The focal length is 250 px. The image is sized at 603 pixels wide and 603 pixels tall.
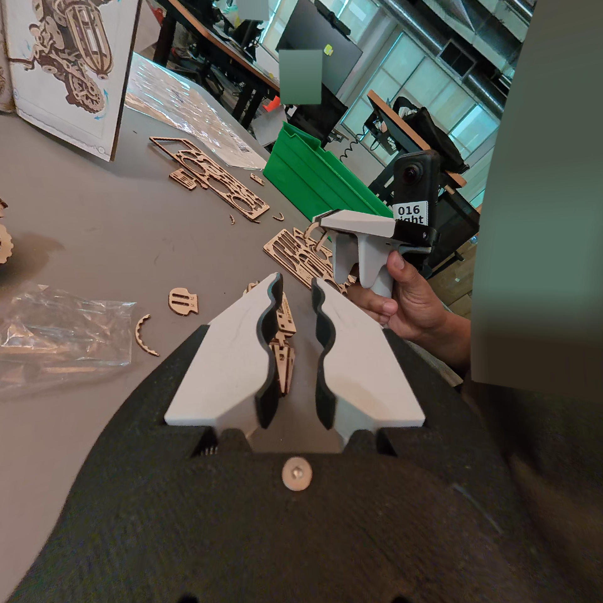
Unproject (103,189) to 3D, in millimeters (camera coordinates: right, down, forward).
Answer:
(-181, -102, 231)

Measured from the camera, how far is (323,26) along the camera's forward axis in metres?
4.738

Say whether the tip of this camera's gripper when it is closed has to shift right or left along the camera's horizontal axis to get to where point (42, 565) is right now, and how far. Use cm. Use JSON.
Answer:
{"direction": "left", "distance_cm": 4.3}

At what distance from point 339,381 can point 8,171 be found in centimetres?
27.8

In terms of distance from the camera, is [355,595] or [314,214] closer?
[355,595]

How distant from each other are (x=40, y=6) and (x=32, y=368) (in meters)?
0.265

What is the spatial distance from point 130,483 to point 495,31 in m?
5.879

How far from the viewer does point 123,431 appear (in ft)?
0.200

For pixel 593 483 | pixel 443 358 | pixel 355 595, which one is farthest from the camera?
pixel 443 358

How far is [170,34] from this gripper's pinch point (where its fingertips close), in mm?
2659

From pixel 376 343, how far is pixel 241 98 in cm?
331.5

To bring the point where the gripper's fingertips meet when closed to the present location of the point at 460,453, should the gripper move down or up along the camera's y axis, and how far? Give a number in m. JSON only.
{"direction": "down", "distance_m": 0.049}

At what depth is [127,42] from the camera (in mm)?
201

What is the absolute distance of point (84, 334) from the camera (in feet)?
0.484

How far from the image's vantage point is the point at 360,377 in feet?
0.246

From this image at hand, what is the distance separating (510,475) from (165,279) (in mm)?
316

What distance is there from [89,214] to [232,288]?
12.8 centimetres

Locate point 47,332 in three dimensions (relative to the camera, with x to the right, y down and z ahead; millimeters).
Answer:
(-137, 17, 137)

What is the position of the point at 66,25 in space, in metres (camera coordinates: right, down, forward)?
(-0.179, -0.210, 0.193)

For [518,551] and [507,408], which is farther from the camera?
[507,408]

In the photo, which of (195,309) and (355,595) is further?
(195,309)

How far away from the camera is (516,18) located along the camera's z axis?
3057mm

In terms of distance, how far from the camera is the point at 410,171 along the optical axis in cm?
26.8

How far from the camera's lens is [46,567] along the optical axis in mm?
42

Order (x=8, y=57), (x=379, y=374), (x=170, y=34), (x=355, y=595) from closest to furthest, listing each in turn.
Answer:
(x=355, y=595) → (x=379, y=374) → (x=8, y=57) → (x=170, y=34)

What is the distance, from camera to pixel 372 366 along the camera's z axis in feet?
0.258

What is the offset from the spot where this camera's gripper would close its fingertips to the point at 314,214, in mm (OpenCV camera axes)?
(26, -164, 365)
